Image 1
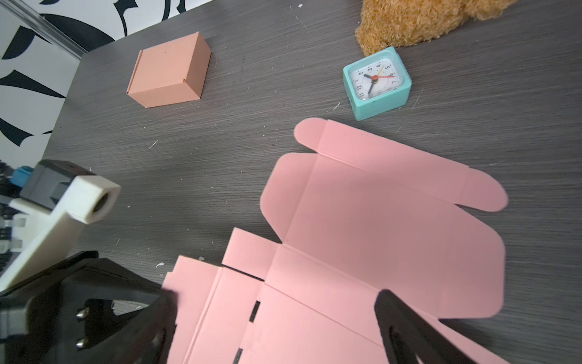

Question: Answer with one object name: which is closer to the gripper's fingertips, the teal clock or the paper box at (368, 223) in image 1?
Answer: The paper box.

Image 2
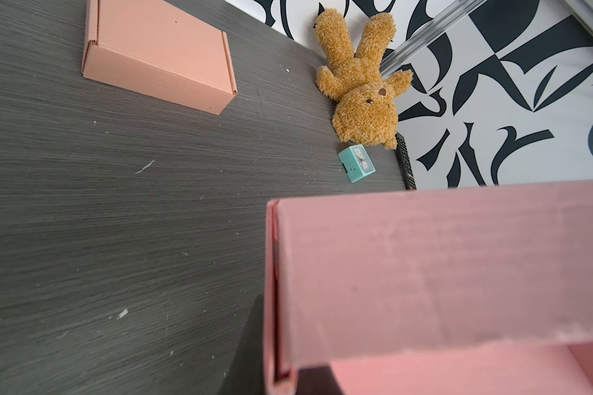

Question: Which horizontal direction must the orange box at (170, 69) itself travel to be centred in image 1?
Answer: Right.

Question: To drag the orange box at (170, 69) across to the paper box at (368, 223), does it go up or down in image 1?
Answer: Down.

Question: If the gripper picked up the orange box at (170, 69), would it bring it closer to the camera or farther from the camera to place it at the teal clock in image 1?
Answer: Closer.

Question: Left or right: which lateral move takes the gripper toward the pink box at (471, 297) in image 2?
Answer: Right.

